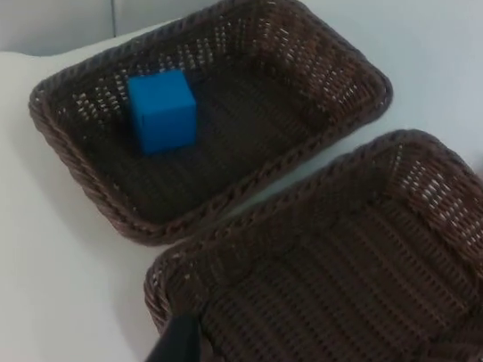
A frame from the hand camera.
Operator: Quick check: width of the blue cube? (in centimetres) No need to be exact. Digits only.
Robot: 5
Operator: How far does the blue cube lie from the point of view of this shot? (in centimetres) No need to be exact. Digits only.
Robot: 47
